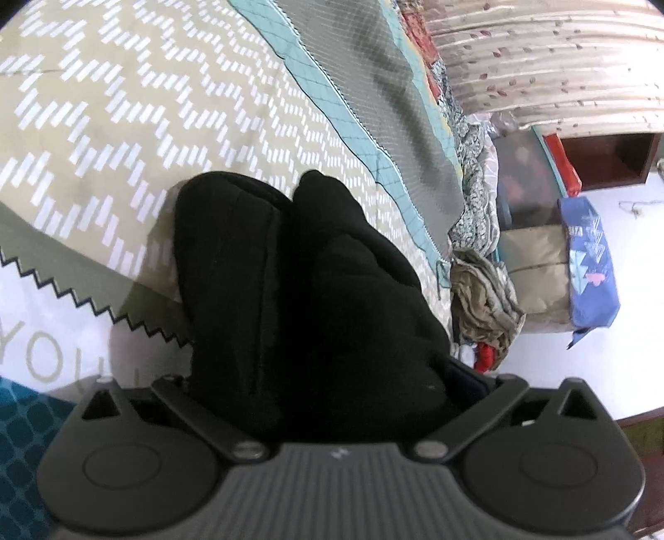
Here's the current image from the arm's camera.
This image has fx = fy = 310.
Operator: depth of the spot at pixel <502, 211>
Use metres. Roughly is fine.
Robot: 1.03 metres
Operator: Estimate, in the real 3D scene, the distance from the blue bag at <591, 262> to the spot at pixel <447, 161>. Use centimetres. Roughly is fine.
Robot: 63 centimetres
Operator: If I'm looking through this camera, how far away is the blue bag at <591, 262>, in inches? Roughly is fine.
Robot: 30 inches
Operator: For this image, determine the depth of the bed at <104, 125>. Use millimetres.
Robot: 96 millimetres
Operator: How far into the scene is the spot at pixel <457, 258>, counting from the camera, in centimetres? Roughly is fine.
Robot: 78 centimetres
